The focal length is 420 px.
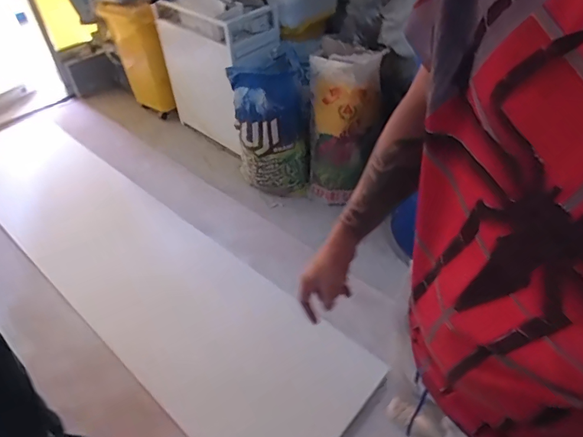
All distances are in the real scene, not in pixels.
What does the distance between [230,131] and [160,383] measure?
1.235 meters

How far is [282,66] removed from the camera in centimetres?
163.1

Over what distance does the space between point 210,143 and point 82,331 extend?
3.590 ft

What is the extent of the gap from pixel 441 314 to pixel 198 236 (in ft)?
4.789

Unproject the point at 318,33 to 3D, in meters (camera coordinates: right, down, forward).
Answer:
(0.126, -0.878, 2.005)

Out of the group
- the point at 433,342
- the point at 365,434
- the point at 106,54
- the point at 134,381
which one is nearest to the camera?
the point at 433,342

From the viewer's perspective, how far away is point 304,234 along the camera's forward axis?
69.10 inches

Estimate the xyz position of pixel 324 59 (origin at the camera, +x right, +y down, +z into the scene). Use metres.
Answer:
(0.126, -0.605, 1.606)

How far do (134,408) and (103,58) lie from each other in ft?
7.039

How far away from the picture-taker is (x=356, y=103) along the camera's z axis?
63.47 inches

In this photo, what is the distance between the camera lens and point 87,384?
4.654ft

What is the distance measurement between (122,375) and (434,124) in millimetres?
1500

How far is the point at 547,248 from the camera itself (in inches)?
10.53

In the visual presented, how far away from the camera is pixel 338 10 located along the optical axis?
6.356 ft

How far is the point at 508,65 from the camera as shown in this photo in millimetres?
254

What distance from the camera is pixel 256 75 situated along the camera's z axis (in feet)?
5.291

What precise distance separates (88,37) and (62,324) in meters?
1.791

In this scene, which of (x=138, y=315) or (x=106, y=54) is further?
(x=106, y=54)

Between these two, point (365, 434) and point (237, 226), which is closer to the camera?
point (365, 434)

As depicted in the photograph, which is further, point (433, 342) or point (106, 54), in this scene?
point (106, 54)

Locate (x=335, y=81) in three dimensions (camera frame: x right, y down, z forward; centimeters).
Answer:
(16.7, -51.6, 159.6)

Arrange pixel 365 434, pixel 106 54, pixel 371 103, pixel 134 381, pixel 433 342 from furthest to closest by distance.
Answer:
pixel 106 54
pixel 371 103
pixel 134 381
pixel 365 434
pixel 433 342

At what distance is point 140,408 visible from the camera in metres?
1.272
